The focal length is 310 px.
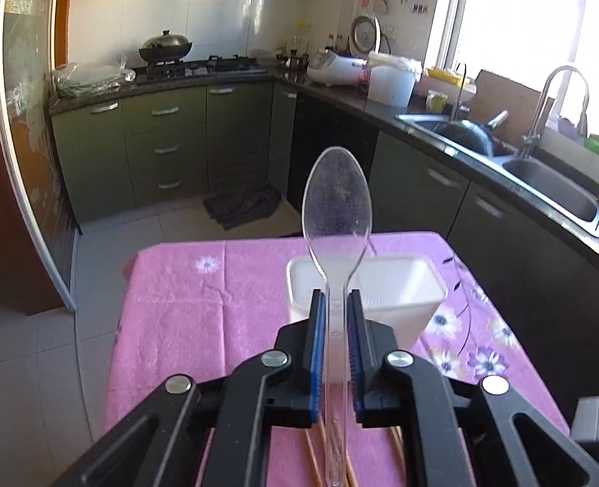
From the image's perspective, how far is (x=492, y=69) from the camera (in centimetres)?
110.7

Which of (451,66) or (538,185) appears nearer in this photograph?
(538,185)

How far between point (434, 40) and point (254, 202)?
4.690 feet

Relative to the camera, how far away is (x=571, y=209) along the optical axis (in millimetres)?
763

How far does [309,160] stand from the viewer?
149.6 centimetres

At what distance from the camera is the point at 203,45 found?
1689 mm

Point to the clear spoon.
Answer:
[336,217]

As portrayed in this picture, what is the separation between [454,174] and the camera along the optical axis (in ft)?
2.625

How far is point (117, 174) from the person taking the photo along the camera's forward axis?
146.2 cm

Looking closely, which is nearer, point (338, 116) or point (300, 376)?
point (300, 376)

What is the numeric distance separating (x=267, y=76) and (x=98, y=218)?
129.3 cm

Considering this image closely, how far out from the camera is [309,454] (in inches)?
10.79

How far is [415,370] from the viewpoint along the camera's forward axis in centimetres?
7.4

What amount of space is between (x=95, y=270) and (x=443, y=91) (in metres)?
1.971

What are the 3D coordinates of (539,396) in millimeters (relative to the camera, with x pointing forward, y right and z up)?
(305, 340, -236)

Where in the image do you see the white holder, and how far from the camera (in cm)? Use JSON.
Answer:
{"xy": [418, 296], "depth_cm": 27.3}

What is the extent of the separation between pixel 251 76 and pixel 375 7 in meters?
0.868

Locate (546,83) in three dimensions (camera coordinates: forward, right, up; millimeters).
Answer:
(711, 860, 562)

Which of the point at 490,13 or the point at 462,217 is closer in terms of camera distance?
the point at 462,217
